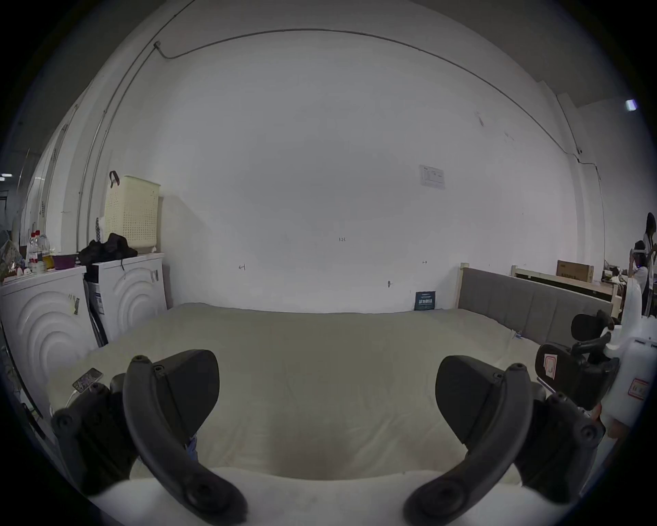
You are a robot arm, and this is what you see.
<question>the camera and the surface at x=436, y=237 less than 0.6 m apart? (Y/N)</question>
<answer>N</answer>
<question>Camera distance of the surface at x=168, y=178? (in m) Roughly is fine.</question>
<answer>It's 1.06 m away.</answer>
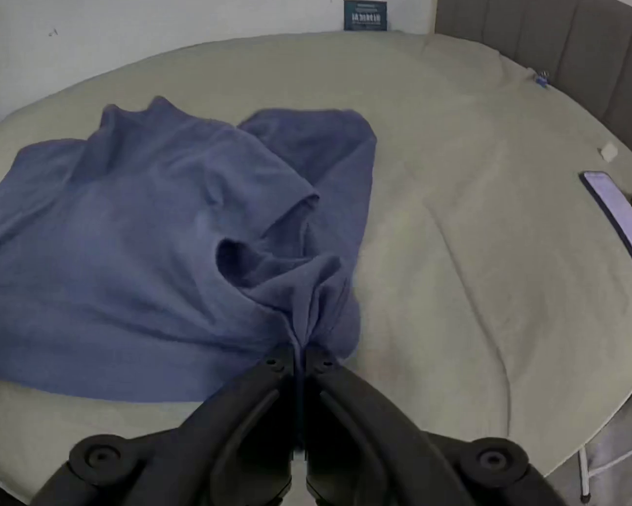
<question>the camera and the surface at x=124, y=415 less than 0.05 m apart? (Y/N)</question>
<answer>N</answer>
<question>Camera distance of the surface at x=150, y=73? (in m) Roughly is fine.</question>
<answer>It's 0.52 m away.</answer>
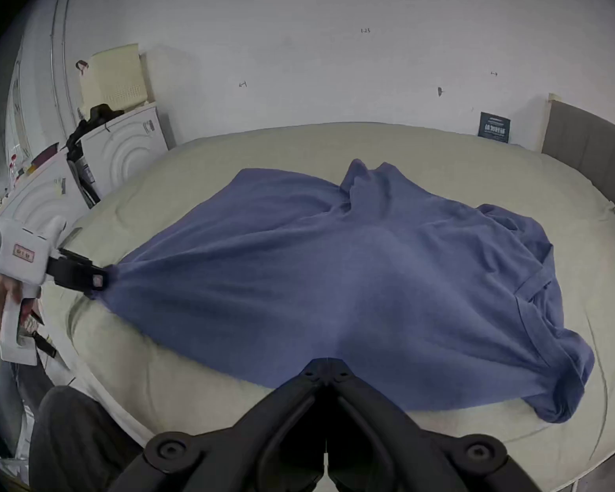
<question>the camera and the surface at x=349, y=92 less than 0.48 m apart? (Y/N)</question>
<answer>N</answer>
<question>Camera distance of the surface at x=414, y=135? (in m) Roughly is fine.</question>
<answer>It's 0.69 m away.</answer>
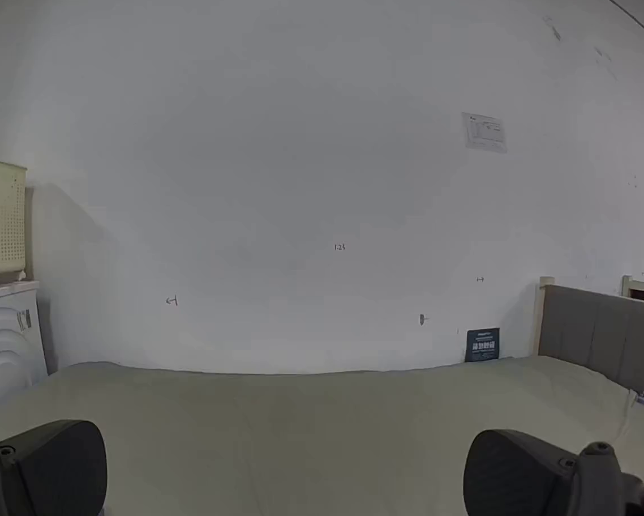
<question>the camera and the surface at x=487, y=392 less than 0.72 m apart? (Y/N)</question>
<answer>N</answer>
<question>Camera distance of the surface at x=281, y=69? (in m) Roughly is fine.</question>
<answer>It's 1.15 m away.</answer>
